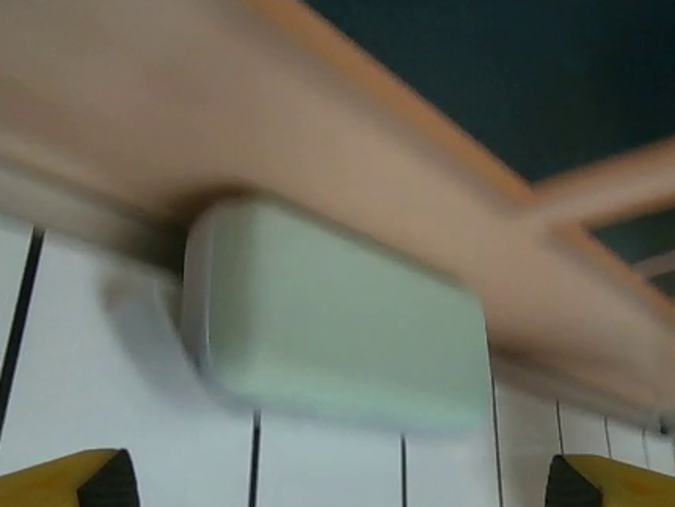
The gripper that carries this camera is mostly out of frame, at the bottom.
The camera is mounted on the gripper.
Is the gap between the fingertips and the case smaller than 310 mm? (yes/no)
yes
